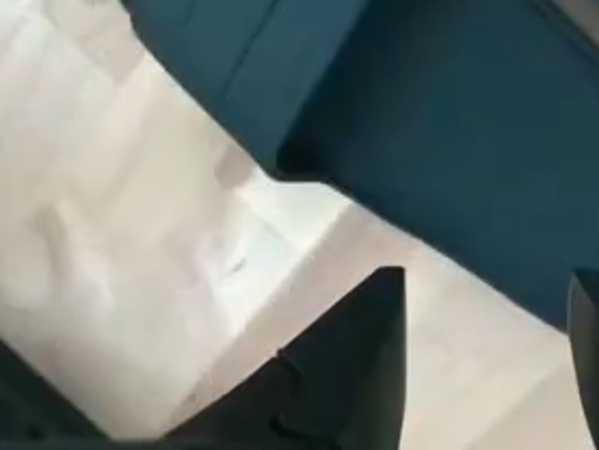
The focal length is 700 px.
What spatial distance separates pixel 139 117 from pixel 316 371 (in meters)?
0.21

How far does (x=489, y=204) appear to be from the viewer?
202 mm

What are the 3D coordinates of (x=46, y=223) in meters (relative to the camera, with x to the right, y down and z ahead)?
(-0.097, -0.001, 0.297)

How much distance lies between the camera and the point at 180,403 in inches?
11.56

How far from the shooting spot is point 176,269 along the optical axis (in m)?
0.28

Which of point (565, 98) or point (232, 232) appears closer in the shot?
point (565, 98)

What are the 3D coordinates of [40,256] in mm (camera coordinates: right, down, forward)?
(-100, 12, 302)

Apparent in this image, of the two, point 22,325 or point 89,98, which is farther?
point 22,325

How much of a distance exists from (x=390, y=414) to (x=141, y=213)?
20.5 centimetres

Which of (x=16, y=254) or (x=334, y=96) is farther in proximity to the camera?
(x=16, y=254)

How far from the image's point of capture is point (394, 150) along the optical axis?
211 mm

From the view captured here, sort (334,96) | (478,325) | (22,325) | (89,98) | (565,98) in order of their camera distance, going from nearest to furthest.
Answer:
1. (565,98)
2. (334,96)
3. (478,325)
4. (89,98)
5. (22,325)

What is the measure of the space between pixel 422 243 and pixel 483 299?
0.04m

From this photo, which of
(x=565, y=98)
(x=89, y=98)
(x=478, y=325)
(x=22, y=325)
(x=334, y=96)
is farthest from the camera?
(x=22, y=325)

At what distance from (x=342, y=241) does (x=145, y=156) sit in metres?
0.08

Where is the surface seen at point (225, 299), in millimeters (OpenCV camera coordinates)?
(-26, 28, 276)

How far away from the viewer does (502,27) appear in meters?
0.19

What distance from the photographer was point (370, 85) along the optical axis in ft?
0.68

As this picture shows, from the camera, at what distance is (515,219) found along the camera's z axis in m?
0.20

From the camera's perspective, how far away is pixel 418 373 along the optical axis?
10.01 inches

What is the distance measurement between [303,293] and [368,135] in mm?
75

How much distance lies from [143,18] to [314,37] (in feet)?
0.19

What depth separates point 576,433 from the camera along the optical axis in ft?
0.78
